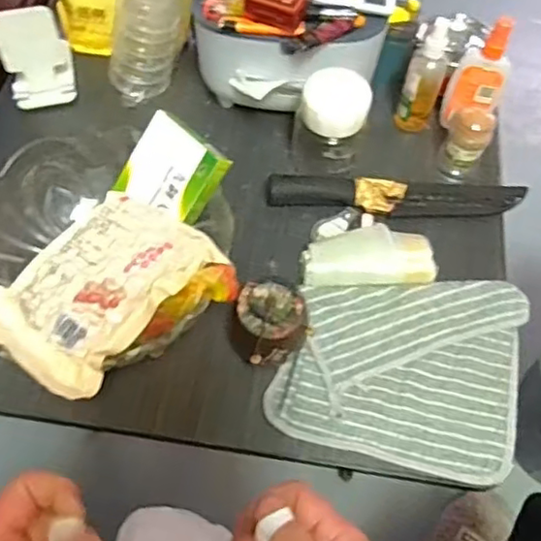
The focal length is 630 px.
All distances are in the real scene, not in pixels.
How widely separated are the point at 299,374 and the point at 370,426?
0.076 metres

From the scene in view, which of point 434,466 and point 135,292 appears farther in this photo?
point 434,466

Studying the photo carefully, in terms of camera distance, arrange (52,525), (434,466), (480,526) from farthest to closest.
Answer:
(480,526) → (434,466) → (52,525)

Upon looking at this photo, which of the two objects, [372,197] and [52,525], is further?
[372,197]

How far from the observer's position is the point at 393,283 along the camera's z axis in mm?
616

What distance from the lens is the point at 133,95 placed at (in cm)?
72.5

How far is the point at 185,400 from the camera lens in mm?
572

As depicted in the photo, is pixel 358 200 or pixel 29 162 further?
pixel 358 200

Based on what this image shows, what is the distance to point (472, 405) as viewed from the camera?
57.2cm

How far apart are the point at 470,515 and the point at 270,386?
55.0 cm

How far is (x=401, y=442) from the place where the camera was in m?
0.550

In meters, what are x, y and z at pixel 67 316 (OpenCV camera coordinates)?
(-0.151, 0.034, 0.473)

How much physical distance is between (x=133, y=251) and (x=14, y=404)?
18.5 centimetres

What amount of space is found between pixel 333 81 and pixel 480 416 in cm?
34.3

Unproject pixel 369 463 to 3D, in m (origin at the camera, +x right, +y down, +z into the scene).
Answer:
(0.086, 0.166, 0.549)

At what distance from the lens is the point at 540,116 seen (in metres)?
1.373

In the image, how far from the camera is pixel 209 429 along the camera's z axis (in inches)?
21.99

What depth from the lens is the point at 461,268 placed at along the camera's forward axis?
660mm

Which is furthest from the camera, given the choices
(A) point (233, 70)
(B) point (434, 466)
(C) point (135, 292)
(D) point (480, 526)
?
(D) point (480, 526)

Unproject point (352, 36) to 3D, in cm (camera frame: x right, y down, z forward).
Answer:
(8.3, -23.6, 62.3)

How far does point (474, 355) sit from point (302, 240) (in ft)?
0.659

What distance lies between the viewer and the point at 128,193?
1.855 ft

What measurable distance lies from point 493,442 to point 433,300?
5.54 inches
